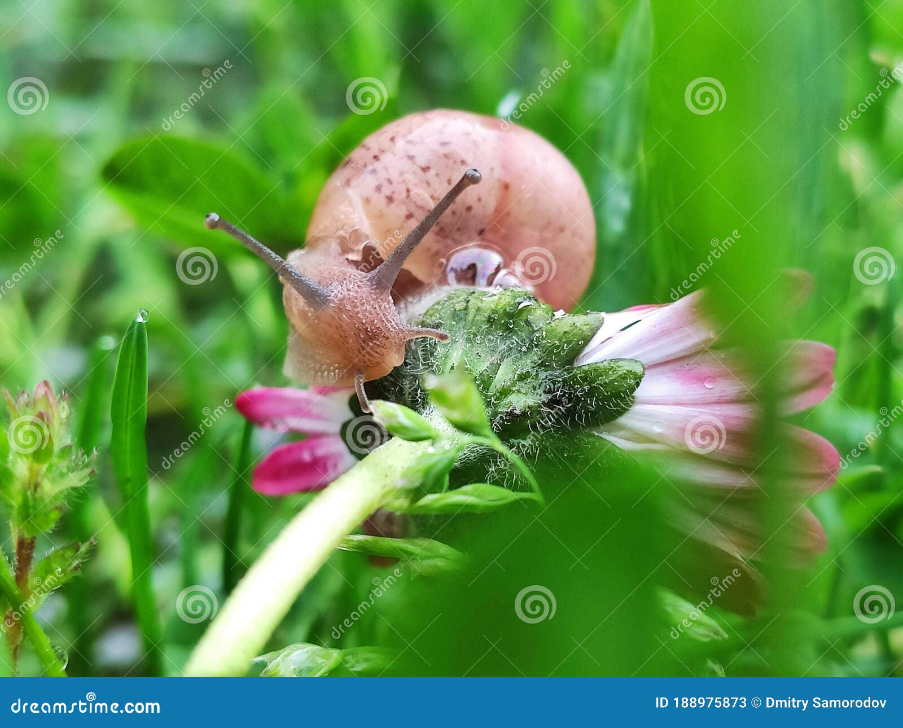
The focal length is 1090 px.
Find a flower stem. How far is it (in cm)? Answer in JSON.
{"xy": [299, 560], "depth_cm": 4.8}
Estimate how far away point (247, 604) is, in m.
0.047
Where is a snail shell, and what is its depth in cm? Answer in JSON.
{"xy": [487, 215], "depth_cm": 6.1}
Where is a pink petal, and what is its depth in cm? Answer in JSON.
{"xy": [692, 428], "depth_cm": 5.2}
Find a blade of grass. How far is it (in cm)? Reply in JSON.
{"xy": [135, 477], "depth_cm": 5.9}
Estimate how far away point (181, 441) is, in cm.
7.4
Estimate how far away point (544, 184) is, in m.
0.061
